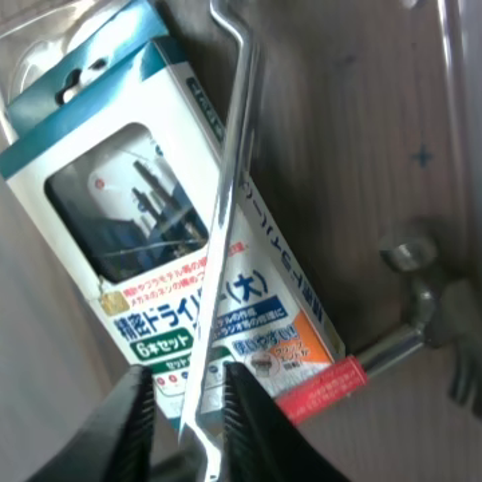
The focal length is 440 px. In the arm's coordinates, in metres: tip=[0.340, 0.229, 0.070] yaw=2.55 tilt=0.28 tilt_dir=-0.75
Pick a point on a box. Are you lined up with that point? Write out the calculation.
Box: pixel (109, 172)
Going straight down, the gripper lands at: (226, 286)
Gap right in the image ~ -0.042 m
Gap up in the image ~ 0.034 m
Image right, in the arm's axes = (cos(yaw), sin(yaw)) = (cos(2.55), sin(2.55)) = (-0.830, 0.558)
Image up, in the arm's axes = (-sin(yaw), cos(yaw)) = (-0.558, -0.830)
Move = gap right * image right + gap up * image up = -0.042 * (-0.830, 0.558) + 0.034 * (-0.558, -0.830) = (0.016, -0.052) m
Goal = tip + move = (0.340, 0.229) + (0.016, -0.052) = (0.356, 0.177) m
Length of the move = sqrt(0.016**2 + (-0.052)**2) = 0.054 m
Lined up (within 0.02 m)? 0.054 >= 0.02, so no
